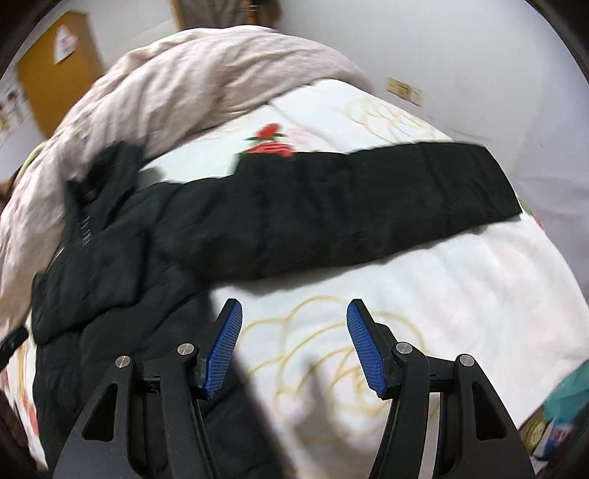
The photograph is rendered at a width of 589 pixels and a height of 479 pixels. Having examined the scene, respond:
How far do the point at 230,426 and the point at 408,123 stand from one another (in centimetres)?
43.0

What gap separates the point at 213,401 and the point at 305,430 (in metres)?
0.082

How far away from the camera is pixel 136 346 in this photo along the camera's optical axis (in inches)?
7.01

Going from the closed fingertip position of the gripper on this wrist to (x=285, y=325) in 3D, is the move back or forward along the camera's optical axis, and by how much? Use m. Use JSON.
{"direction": "forward", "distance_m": 0.076}

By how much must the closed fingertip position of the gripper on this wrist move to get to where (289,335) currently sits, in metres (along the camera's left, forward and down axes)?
(0.005, 0.070, 0.046)

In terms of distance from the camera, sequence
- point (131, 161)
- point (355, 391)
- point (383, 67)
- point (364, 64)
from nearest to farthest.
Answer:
1. point (355, 391)
2. point (131, 161)
3. point (383, 67)
4. point (364, 64)

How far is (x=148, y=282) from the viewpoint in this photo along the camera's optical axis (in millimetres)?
223

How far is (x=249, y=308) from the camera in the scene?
0.222m

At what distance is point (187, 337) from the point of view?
17.8 centimetres

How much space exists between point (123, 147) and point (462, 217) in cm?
55.5

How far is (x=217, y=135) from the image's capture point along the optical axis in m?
0.447

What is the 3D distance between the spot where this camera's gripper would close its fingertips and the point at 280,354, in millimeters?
89

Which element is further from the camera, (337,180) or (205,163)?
(205,163)

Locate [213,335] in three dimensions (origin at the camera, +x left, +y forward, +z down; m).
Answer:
(0.032, 0.082, 0.036)

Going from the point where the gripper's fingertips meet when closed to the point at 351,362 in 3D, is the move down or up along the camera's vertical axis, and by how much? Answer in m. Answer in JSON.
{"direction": "down", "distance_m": 0.063}

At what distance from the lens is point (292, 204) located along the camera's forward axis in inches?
8.62

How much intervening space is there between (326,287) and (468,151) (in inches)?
9.90

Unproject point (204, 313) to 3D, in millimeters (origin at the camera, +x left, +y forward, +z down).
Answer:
(85, 200, 63)

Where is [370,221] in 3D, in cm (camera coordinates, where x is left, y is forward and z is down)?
(-7.6, 21.5, -2.5)

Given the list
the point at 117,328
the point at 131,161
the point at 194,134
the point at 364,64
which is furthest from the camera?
the point at 364,64

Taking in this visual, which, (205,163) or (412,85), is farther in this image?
(412,85)

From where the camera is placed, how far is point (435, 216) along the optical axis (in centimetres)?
19.3

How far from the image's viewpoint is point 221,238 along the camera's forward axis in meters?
0.212

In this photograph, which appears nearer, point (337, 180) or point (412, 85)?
point (337, 180)

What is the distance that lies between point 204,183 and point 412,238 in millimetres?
274

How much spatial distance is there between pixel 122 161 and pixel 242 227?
325mm

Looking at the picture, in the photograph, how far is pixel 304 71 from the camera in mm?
417
